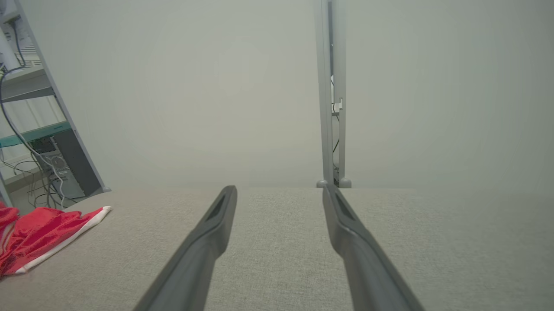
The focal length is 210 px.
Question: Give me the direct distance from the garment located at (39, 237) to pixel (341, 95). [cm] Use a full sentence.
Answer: distance from the garment located at (39, 237) to pixel (341, 95) is roughly 70.0 centimetres

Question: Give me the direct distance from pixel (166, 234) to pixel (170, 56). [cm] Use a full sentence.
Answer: distance from pixel (166, 234) to pixel (170, 56) is roughly 55.7 centimetres

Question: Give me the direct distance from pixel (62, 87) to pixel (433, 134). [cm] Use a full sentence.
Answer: distance from pixel (62, 87) to pixel (433, 134) is roughly 123.6 centimetres

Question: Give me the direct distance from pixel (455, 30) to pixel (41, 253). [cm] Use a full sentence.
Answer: distance from pixel (455, 30) to pixel (41, 253) is roughly 91.3 centimetres

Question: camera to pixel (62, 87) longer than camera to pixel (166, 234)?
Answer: yes

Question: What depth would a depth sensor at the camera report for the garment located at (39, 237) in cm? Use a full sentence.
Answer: The camera's distance to the garment located at (39, 237) comes out to 32.3 centimetres.

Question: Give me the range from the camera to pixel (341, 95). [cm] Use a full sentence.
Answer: In this image, the depth of pixel (341, 95) is roughly 59.5 centimetres.

